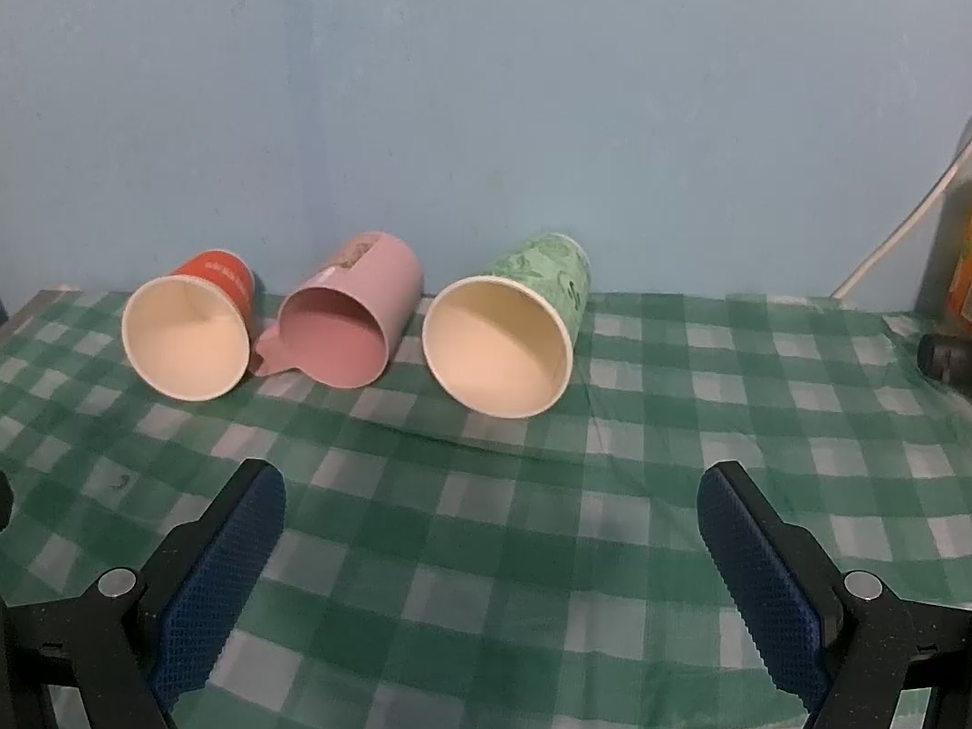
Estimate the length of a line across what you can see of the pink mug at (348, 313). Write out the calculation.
Real span ≈ 11.1 cm
Opposite edges: (308, 377), (397, 237)
Span in the image = √((397 − 308)² + (377 − 237)²) = 166 px
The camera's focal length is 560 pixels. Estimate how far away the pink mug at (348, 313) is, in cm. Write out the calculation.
Depth = focal length × real span / span in the image = 560 × 11.1 / 166 = 37.4 cm
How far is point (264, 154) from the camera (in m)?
0.39
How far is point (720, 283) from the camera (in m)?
0.42
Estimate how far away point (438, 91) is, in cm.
36.1
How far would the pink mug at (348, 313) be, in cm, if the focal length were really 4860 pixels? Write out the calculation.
Depth = focal length × real span / span in the image = 4860 × 11.1 / 166 = 325.0 cm
